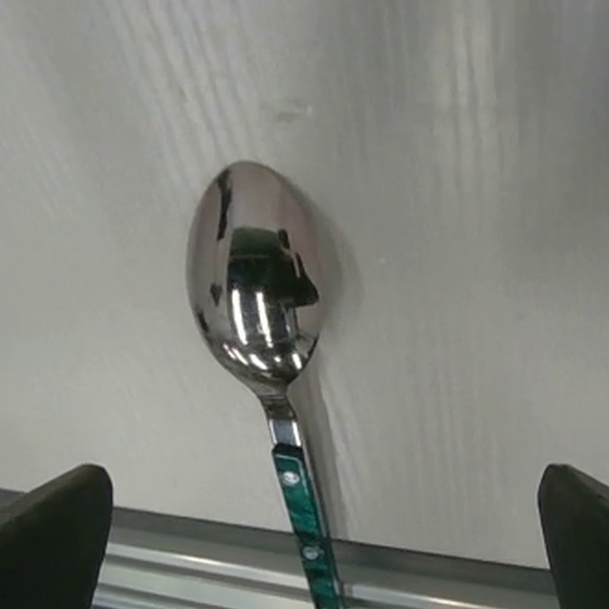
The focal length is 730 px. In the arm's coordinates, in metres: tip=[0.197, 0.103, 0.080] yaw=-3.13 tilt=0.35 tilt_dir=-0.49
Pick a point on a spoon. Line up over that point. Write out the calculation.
Spoon: at (253, 272)
Spot straight below the gripper: (405, 290)
Error right in the picture ≈ -0.039 m
Error up in the picture ≈ 0.005 m
Picture right, in the arm's axes = (cos(yaw), sin(yaw)) = (cos(-3.13), sin(-3.13)) = (-1.000, -0.012)
Picture up, in the arm's axes = (-sin(yaw), cos(yaw)) = (0.012, -1.000)
Move = error right × picture right + error up × picture up = -0.039 × (-1.000, -0.012) + 0.005 × (0.012, -1.000) = (0.039, -0.005) m
Target = tip + move = (0.197, 0.103) + (0.039, -0.005) = (0.236, 0.098) m
Length of the move = √(0.039² + (-0.005)²) = 0.039 m
Lined up already (within 0.02 m)? 0.039 ≥ 0.02, so no
